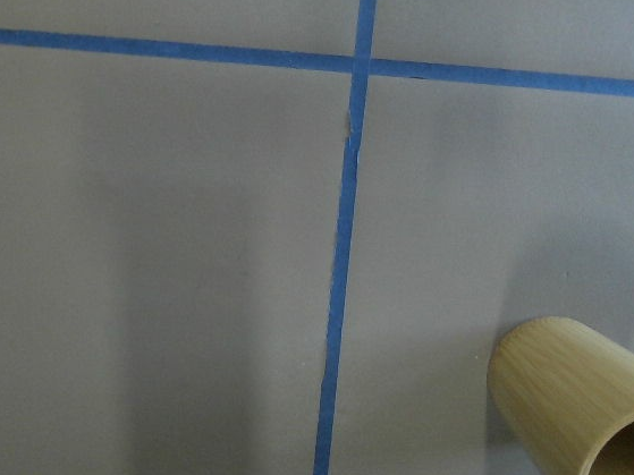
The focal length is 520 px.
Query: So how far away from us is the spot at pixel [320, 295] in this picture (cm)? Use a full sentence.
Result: The spot at pixel [320, 295] sits 34 centimeters from the camera.
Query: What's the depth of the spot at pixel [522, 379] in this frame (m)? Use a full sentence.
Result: The spot at pixel [522, 379] lies at roughly 0.32 meters from the camera.
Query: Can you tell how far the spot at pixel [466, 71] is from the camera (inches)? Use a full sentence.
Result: The z-distance from the camera to the spot at pixel [466, 71] is 13 inches.
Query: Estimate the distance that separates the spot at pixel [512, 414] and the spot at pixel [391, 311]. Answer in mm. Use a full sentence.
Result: In the real scene, the spot at pixel [512, 414] and the spot at pixel [391, 311] are separated by 94 millimeters, point to point.
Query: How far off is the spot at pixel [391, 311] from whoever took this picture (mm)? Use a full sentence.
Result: Looking through the camera, the spot at pixel [391, 311] is about 345 millimeters away.
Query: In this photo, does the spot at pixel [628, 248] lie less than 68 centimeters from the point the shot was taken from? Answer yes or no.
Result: Yes
